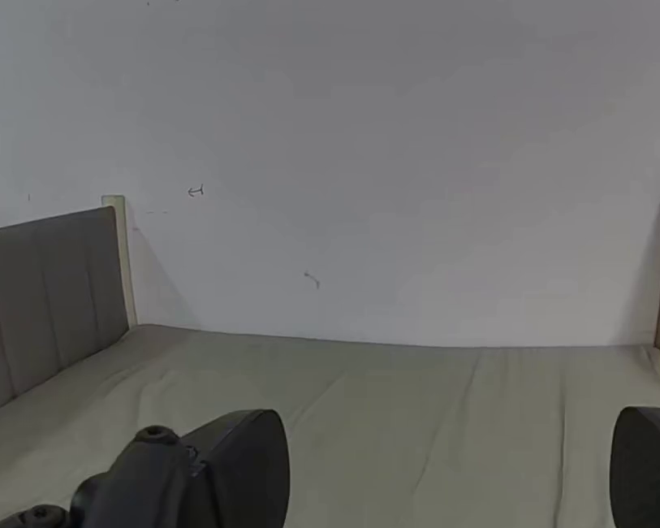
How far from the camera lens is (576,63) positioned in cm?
90.5

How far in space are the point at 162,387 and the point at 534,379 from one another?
81.5 centimetres

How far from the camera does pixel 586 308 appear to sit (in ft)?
3.42

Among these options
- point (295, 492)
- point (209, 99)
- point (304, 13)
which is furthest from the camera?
point (209, 99)

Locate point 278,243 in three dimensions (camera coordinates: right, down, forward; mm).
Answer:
(-135, -52, 1216)

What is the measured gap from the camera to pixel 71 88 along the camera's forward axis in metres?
1.30

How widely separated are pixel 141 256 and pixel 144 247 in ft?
0.10

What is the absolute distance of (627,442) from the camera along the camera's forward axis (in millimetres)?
91

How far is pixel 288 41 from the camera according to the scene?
3.570ft

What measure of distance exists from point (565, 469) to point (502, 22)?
96.3cm

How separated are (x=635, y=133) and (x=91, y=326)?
4.852 ft

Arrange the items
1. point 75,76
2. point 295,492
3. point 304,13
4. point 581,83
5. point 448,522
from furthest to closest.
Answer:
point 75,76
point 304,13
point 581,83
point 295,492
point 448,522

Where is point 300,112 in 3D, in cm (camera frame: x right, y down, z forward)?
(-8.3, -37.3, 112.1)

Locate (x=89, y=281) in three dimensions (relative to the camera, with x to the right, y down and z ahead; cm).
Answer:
(-65.2, 5.7, 116.3)

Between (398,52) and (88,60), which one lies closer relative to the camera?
(398,52)

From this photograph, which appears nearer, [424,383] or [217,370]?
[424,383]

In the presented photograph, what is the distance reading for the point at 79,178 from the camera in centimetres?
135.5

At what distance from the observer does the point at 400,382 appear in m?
0.97

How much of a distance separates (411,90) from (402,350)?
639 mm

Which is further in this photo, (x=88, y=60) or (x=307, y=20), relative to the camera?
(x=88, y=60)

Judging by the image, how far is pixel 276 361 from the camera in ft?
3.65

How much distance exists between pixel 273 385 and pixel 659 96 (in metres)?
1.13

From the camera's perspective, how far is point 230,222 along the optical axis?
123.9 centimetres
